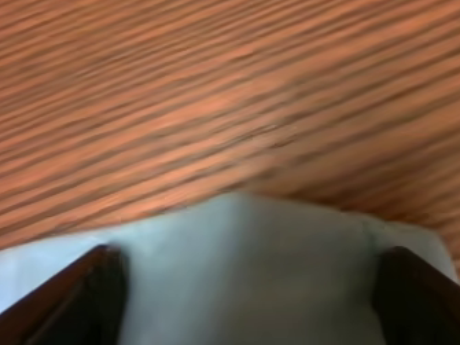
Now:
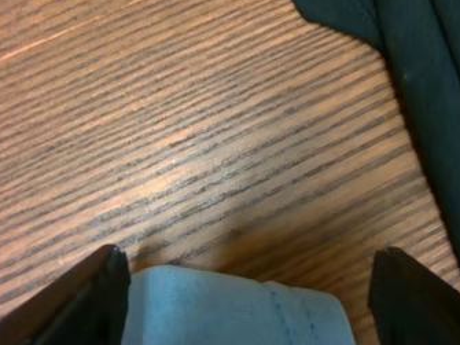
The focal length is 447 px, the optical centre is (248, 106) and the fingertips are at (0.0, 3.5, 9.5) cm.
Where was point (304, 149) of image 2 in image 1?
[386, 70]
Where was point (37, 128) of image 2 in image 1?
[91, 37]
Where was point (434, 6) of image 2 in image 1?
out of view
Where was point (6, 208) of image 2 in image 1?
[54, 119]
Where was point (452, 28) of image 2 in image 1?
out of view
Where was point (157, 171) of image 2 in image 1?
[218, 87]
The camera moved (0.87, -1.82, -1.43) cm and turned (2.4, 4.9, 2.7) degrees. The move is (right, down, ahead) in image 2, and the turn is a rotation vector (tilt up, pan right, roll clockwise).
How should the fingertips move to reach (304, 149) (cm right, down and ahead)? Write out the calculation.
Match in image 1: (386, 70)
Lens distortion: small
With the camera's turn undone = (386, 70) rotated by (-2.4, -4.9, -2.7) degrees = (343, 84)
Disparity in y = 84 - 149 = -65 px
Pixels from centre = 84 - 106 = -22 px
Depth = (focal length × move down - pixels from centre × move ahead) / disparity = (447 × (-1.82) - (-22) × (-1.43)) / (-65) = (-813.54 - 31.46) / (-65) = -845 / (-65) = 13.0 cm
Right of the camera = (x - centre x) × depth / focal length = (304 - 248) × 13.0 / 447 = 1.6 cm
Down from the camera = (y - centre y) × depth / focal length = (149 - 106) × 13.0 / 447 = 1.3 cm
Offset = (right, down, depth) - fingertips = (1.6, 1.3, 13.0) - (0.0, 3.5, 9.5) = (1.6, -2.2, 3.5) cm
Between the fingers? no
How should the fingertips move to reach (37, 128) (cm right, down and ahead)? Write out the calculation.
Match in image 1: (91, 37)
Lens distortion: small
With the camera's turn undone = (91, 37) rotated by (-2.4, -4.9, -2.7) degrees = (45, 63)
Disparity in y = 63 - 128 = -65 px
Pixels from centre = 63 - 106 = -43 px
Depth = (focal length × move down - pixels from centre × move ahead) / disparity = (447 × (-1.82) - (-43) × (-1.43)) / (-65) = (-813.54 - 61.49) / (-65) = -875.03 / (-65) = 13.5 cm
Right of the camera = (x - centre x) × depth / focal length = (37 - 248) × 13.5 / 447 = -6.4 cm
Down from the camera = (y - centre y) × depth / focal length = (128 - 106) × 13.5 / 447 = 0.7 cm
Offset = (right, down, depth) - fingertips = (-6.4, 0.7, 13.5) - (0.0, 3.5, 9.5) = (-6.4, -2.8, 4.0) cm
Between the fingers? no
